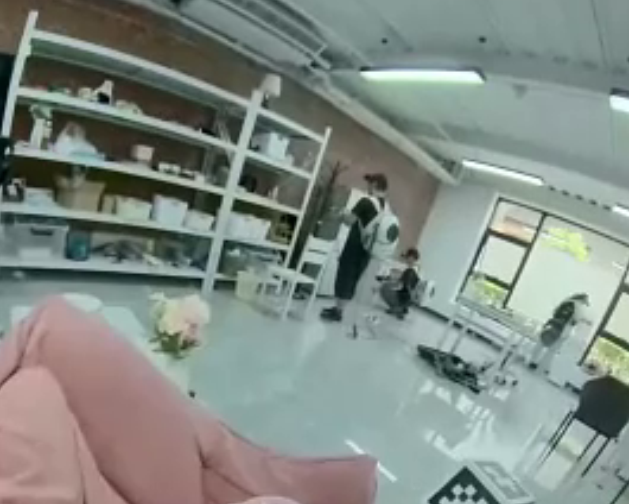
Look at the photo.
d_depth(the point at 172,158, the point at 89,284): 0.96 metres
straight-line distance the point at 323,412 to the point at 134,210: 2.72 metres
the point at 248,343 vs the point at 542,129 farther: the point at 542,129
